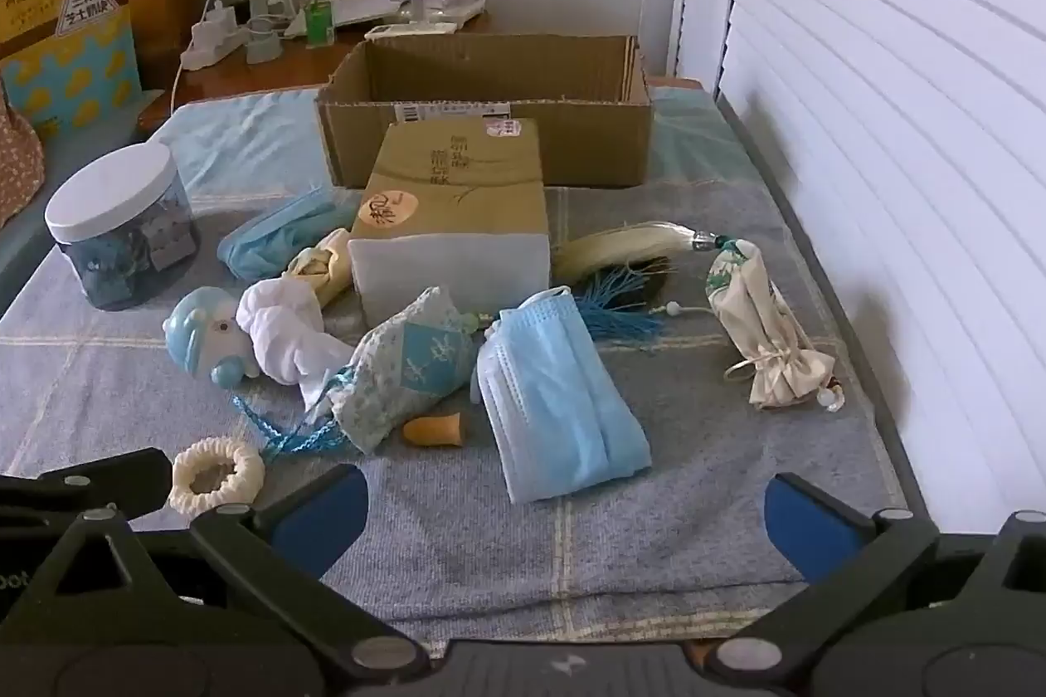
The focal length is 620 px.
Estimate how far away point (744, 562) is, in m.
0.224
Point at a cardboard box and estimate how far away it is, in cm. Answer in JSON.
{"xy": [582, 145], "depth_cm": 39.6}
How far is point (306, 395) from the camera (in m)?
0.269
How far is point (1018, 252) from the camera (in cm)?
19.3
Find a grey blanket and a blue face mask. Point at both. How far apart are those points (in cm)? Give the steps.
Grey blanket: at (661, 553), depth ≈ 22.6 cm
Blue face mask: at (564, 430), depth ≈ 24.4 cm
Offset across the image ≈ 6.0 cm
Depth offset = 24.4 - 22.6 = 1.8 cm
Total distance = √(offset across the image² + depth offset²) = √(6.0² + 1.8²) = 6.3 cm
